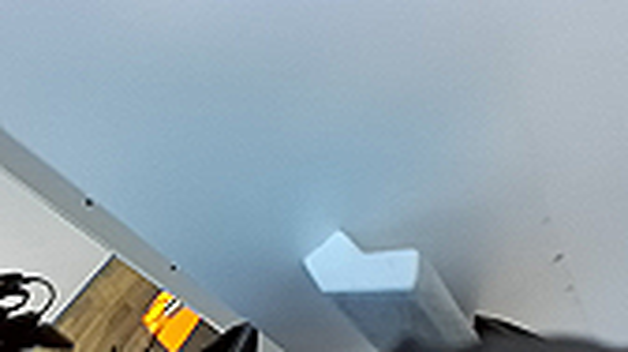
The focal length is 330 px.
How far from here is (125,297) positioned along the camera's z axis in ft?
8.087

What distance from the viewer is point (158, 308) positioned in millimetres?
2117

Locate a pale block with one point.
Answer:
(375, 282)
